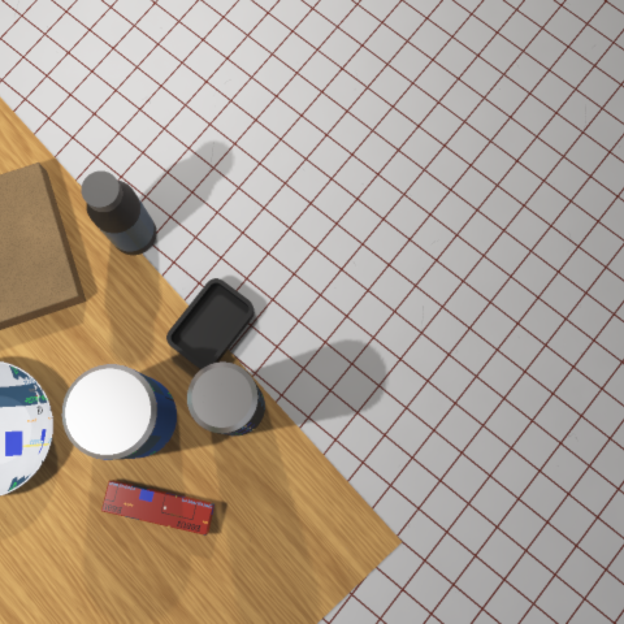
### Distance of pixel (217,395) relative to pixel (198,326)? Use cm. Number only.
15.2

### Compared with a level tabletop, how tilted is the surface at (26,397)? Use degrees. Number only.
43

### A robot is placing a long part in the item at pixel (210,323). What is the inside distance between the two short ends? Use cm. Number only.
6.8

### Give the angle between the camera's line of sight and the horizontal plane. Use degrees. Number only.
80

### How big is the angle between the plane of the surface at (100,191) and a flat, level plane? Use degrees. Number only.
0

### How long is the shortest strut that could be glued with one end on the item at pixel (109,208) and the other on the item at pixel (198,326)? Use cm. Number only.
6.7

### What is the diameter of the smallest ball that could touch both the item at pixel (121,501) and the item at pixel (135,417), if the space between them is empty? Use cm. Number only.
2.2

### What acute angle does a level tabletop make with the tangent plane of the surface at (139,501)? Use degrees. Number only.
0

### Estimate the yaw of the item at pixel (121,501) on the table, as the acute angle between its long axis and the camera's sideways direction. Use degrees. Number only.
12

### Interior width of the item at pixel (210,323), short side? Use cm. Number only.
4.3

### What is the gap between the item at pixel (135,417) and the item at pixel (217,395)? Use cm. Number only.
2.7

